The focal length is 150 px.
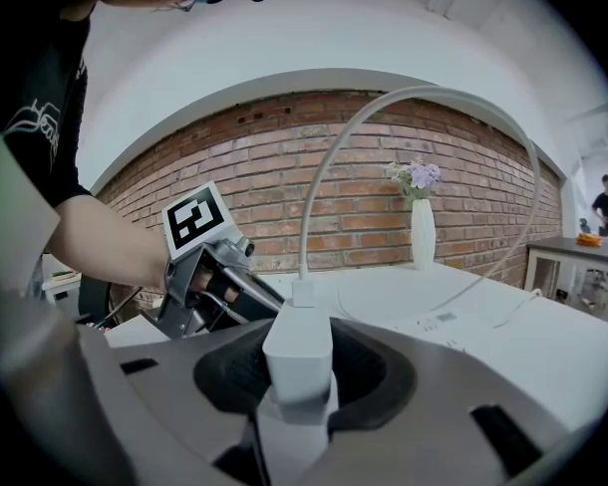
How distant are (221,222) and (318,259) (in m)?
0.419

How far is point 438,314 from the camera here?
14.0 centimetres

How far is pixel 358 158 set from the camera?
479mm

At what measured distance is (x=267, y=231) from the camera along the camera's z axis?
20.76 inches

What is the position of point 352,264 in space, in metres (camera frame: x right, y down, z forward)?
(0.167, 0.074, 0.505)

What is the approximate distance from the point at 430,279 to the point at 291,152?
0.591 metres

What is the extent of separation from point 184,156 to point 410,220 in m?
0.997

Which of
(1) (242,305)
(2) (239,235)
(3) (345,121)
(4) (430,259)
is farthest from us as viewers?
(3) (345,121)

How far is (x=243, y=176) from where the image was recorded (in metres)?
0.523

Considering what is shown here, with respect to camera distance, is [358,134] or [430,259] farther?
[358,134]

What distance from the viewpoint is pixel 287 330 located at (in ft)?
0.284

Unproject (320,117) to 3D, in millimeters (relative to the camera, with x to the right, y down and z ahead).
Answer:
(62, -483, 479)

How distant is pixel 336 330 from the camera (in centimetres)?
8.9

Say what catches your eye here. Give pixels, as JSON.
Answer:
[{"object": "charger", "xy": [300, 355]}]

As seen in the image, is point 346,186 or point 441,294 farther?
point 346,186

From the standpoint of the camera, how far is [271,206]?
20.46 inches

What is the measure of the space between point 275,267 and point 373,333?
479mm

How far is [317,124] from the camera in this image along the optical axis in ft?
1.584
